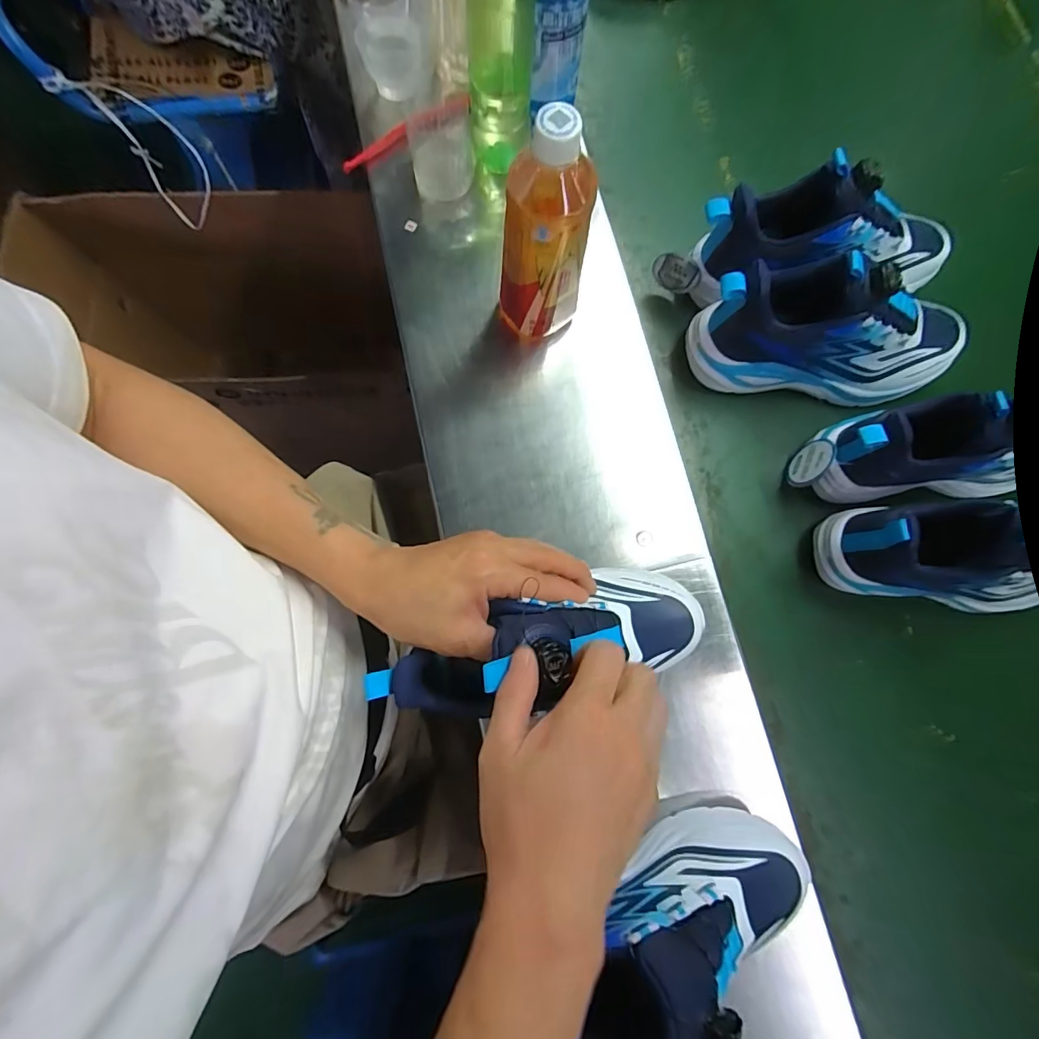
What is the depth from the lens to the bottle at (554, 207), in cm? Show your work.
Edges: (555, 101), (543, 338)
True span parallel to the image plane ≈ 19.3 cm
Span in the image = √((555 − 543)² + (338 − 101)²) = 237 px
Focal length ≈ 470 px
Depth = focal length × true span / span in the image = 470 × 19.3 / 237 = 38.3 cm
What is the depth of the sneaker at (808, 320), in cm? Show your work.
Edges: (691, 319), (963, 350)
True span parallel to the image plane ≈ 25.4 cm
Span in the image = √((963 − 691)² + (350 − 319)²) = 274 px
Depth = focal length × true span / span in the image = 470 × 25.4 / 274 = 43.6 cm
